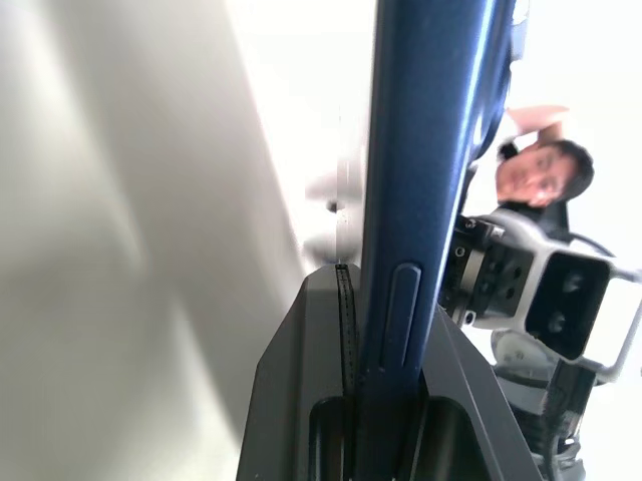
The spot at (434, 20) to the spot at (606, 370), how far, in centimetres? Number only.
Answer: 19.3
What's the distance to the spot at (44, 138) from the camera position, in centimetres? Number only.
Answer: 8.4
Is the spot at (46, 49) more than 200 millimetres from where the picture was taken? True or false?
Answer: false
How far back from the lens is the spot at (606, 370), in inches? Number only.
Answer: 6.8
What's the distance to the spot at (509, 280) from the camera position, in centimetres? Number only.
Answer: 19.0
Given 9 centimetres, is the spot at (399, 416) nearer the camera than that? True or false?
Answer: true
